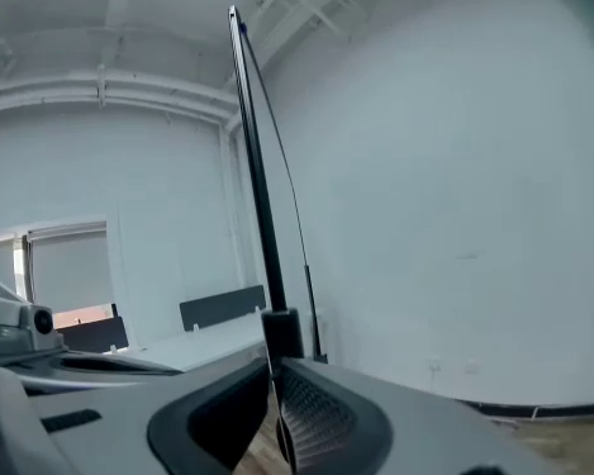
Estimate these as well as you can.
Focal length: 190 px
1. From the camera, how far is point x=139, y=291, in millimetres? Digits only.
1073
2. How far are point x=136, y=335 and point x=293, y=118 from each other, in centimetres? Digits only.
225.0
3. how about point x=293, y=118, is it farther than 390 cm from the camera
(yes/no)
no
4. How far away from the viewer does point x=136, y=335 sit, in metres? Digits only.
0.962
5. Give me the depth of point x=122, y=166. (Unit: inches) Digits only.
45.5
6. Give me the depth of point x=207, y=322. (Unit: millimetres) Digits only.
1278
